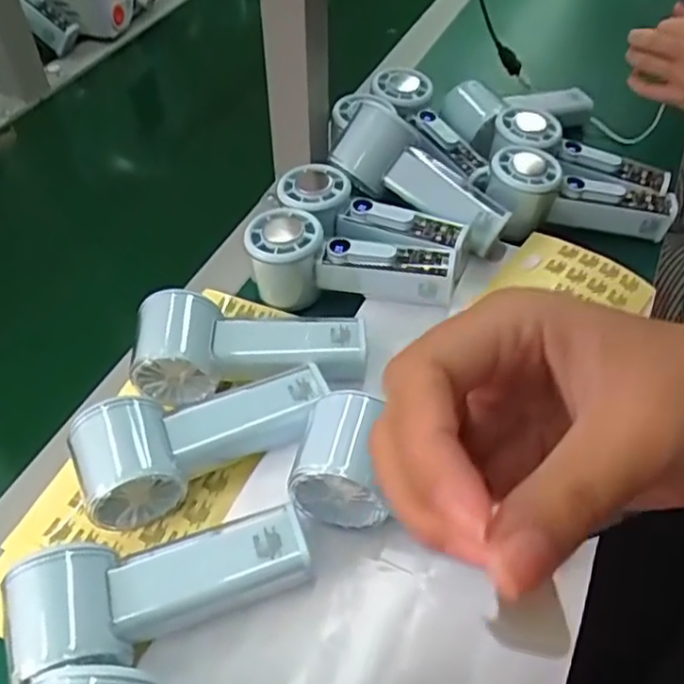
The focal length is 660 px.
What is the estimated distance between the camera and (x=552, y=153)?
0.564 m

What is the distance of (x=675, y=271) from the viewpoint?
819 millimetres

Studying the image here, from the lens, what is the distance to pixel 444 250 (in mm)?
478

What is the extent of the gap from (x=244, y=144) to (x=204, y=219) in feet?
0.471

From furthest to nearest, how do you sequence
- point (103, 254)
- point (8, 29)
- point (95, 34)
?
point (103, 254)
point (95, 34)
point (8, 29)

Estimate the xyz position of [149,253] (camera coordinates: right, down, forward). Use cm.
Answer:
(-30.3, -13.9, 103.0)

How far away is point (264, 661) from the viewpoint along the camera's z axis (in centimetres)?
34.0

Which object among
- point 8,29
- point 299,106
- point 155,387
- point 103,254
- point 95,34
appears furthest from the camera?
point 103,254

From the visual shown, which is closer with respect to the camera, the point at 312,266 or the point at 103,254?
the point at 312,266

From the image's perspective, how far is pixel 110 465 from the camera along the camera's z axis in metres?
0.360

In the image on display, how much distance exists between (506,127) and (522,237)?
0.097m

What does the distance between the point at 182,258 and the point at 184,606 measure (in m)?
0.800

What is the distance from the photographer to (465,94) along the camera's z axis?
2.008ft

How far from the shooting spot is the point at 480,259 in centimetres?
52.0

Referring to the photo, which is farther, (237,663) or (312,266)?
(312,266)

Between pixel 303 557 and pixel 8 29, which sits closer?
pixel 303 557

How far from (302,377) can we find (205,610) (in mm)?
145

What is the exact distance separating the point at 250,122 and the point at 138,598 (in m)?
0.762

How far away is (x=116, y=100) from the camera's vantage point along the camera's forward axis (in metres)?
0.858

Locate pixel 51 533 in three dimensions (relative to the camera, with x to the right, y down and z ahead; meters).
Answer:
(-0.173, 0.114, 0.387)

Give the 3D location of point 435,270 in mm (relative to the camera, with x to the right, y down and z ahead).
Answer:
(66, -50, 466)

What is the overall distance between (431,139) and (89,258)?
640mm

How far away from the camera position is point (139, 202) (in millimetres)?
976
